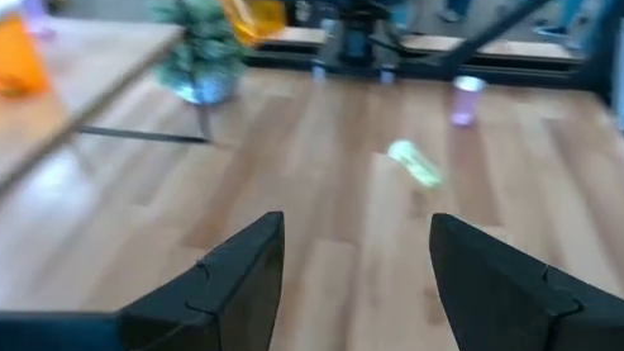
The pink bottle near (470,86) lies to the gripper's right.
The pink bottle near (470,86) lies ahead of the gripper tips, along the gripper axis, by 41 cm.
